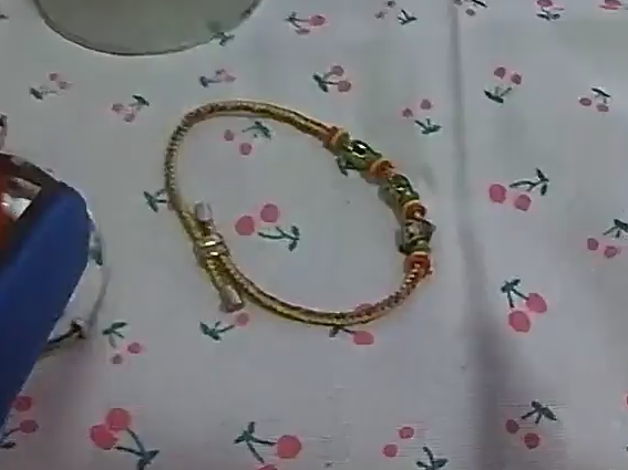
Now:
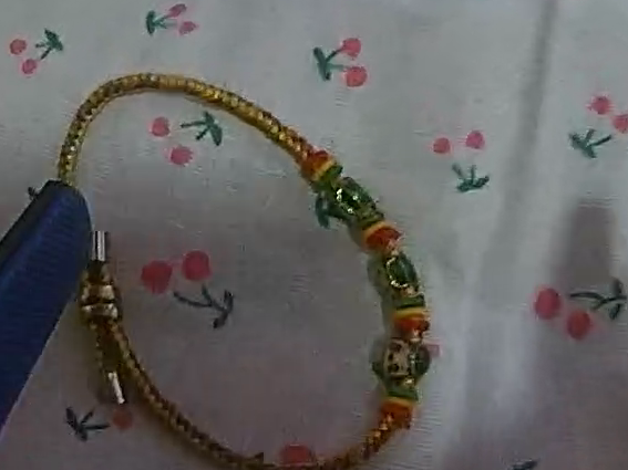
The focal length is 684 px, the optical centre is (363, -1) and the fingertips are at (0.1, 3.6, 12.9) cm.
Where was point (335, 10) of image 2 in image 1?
[321, 52]
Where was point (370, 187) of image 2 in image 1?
[370, 142]
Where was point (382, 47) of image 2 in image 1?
[356, 66]
